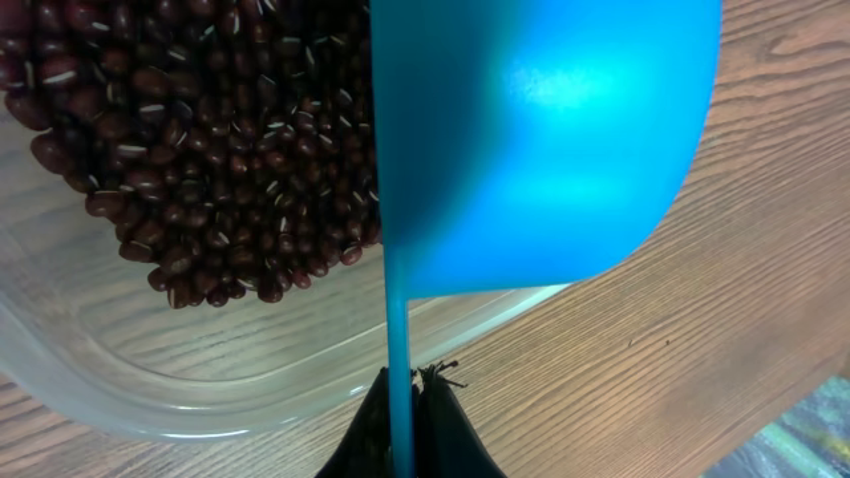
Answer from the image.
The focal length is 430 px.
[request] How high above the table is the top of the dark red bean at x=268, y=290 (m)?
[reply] Its top is 0.038m up.
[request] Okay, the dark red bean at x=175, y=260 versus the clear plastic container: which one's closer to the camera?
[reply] The dark red bean, by the look of it.
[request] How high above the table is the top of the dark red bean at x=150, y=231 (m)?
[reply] Its top is 0.040m up.
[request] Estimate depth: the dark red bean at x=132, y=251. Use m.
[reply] I'd estimate 0.104m.
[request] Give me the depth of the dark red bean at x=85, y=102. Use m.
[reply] About 0.089m.
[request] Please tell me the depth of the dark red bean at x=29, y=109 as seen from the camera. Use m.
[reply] About 0.084m from the camera.
